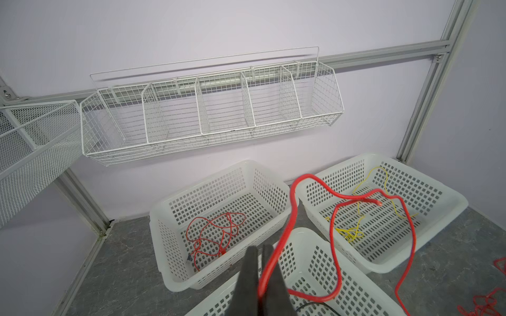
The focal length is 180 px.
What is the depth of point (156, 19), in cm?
38.8
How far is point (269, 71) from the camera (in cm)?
48.1
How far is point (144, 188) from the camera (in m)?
0.602
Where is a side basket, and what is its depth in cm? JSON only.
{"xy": [245, 189], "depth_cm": 65.3}
